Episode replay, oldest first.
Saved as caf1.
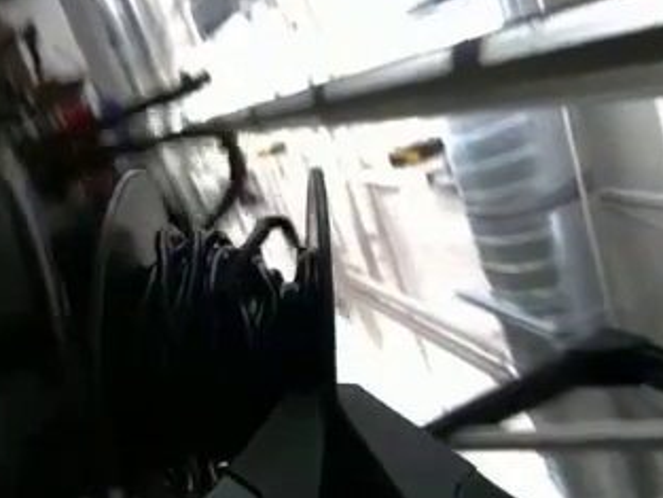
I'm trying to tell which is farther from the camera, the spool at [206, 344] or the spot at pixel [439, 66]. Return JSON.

{"result": "spot at pixel [439, 66]"}

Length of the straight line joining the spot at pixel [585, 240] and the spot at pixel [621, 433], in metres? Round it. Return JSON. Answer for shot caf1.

{"result_m": 2.20}

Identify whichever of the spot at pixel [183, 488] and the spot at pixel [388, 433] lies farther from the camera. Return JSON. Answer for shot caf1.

{"result": "spot at pixel [183, 488]"}

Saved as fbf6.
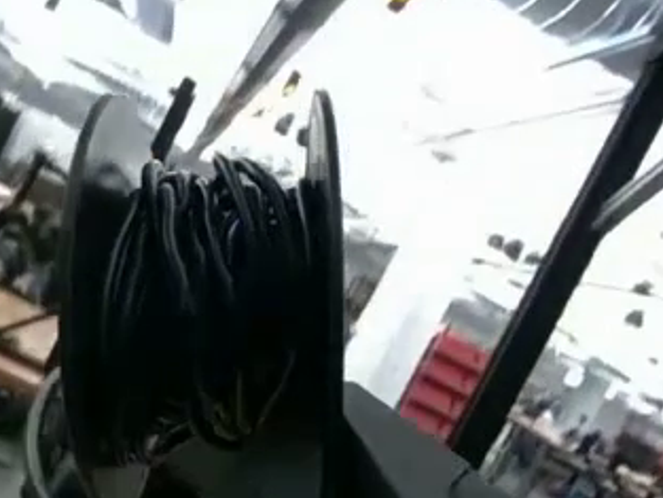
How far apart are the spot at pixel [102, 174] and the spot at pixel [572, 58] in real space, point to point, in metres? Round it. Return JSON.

{"result_m": 2.99}

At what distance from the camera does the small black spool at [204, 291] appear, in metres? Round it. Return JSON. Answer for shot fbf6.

{"result_m": 0.11}

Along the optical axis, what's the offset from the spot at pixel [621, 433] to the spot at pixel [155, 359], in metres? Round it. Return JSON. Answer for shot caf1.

{"result_m": -0.52}

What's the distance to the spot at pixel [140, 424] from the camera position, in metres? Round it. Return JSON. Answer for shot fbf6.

{"result_m": 0.11}

